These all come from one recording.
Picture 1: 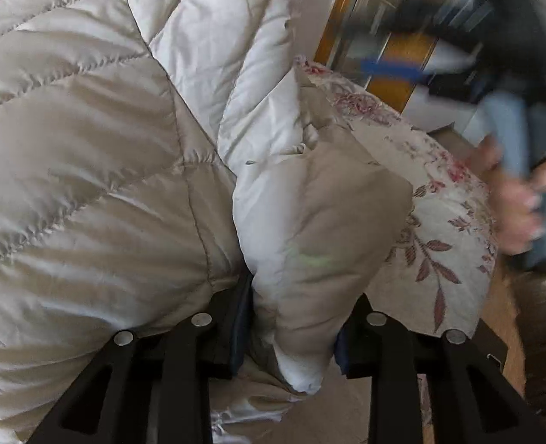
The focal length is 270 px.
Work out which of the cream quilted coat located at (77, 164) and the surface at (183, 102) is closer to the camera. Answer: The cream quilted coat located at (77, 164).
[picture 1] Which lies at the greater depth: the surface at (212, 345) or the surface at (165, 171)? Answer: The surface at (165, 171).
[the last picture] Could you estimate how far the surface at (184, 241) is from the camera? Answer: 0.10 m.
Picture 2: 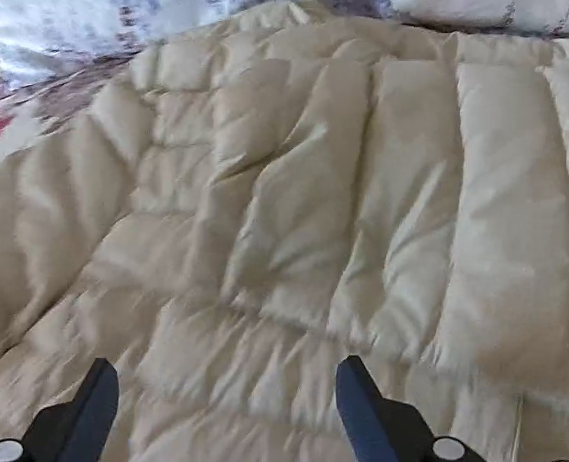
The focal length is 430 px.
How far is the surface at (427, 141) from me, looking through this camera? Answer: 0.22 m.
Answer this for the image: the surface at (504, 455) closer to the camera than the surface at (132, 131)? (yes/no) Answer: Yes.
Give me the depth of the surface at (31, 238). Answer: 0.26 m.
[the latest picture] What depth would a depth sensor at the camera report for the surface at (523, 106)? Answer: 0.21 m.
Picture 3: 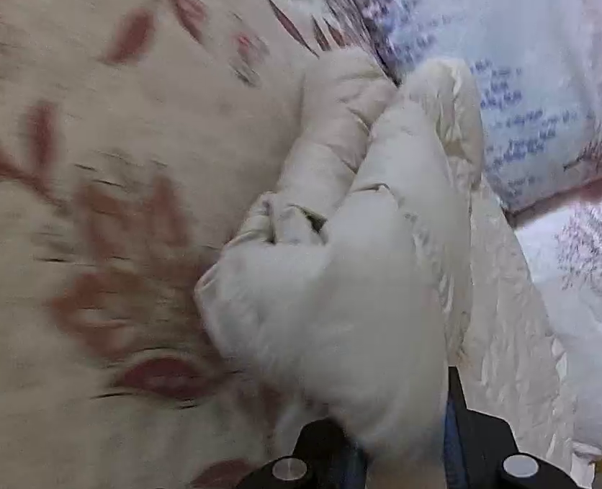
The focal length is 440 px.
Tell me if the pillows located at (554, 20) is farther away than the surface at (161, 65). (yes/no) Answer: Yes.
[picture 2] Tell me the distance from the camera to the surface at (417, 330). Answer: 0.18 m.
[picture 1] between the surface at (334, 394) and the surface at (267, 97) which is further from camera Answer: The surface at (334, 394).
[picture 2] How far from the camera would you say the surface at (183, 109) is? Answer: 0.28 m.
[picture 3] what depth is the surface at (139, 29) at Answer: 0.15 m.
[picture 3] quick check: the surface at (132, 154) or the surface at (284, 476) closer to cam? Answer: The surface at (284, 476).
